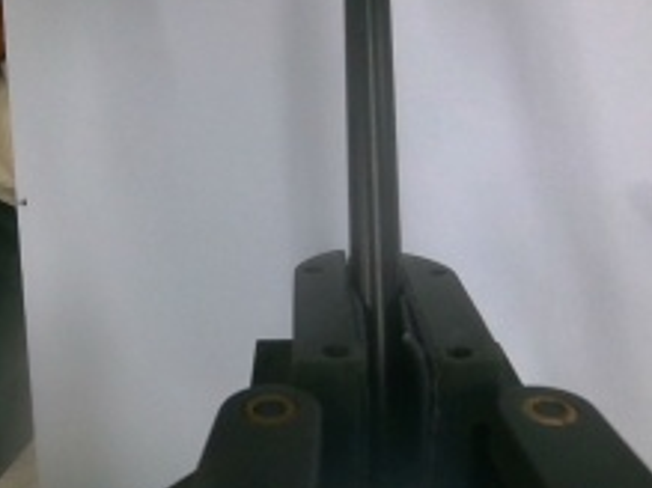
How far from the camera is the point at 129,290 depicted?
173 mm

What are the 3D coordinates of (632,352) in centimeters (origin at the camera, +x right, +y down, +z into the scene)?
(7.2, 2.6, 15.4)

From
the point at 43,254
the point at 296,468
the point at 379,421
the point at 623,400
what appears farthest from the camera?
the point at 43,254

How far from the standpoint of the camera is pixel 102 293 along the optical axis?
0.174m

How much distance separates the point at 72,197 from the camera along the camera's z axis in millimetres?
181

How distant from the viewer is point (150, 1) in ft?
0.635

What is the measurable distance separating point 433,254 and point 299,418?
0.104 m

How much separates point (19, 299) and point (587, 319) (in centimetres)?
21.5

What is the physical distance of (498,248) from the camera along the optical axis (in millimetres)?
163

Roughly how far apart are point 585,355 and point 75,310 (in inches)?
5.18

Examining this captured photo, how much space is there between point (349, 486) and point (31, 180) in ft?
0.482

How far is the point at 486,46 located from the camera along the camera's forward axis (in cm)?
17.6

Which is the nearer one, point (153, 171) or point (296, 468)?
point (296, 468)

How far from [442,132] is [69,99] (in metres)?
0.108

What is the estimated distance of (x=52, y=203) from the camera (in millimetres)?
181

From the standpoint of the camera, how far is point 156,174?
18.0 cm

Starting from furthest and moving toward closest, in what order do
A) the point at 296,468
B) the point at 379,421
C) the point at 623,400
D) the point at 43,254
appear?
the point at 43,254
the point at 623,400
the point at 379,421
the point at 296,468

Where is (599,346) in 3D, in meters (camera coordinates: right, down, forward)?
(0.065, 0.025, 0.155)

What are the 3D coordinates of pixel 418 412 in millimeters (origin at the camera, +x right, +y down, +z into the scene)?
(11, 21, 79)

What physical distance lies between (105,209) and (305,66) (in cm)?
6.8

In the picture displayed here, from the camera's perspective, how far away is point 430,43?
179 mm

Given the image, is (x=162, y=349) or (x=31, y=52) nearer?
(x=162, y=349)
